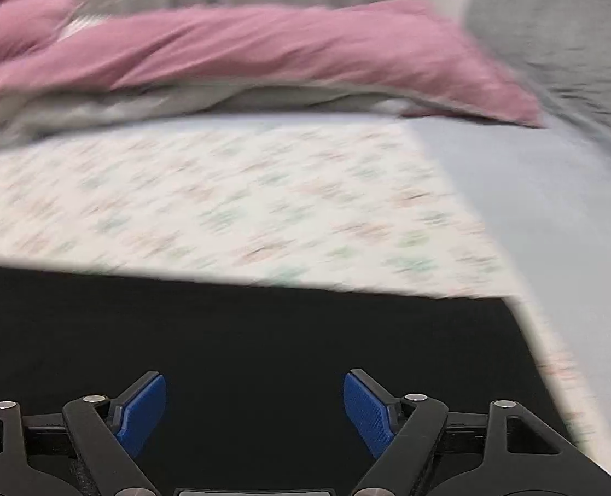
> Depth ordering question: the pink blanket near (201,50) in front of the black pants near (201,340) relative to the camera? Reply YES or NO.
NO
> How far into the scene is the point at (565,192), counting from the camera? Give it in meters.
0.551 m
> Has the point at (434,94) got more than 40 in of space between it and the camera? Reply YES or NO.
NO
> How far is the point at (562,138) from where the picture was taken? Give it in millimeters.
756 mm
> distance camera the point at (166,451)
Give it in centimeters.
22.1 cm
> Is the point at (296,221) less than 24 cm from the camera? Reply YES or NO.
NO
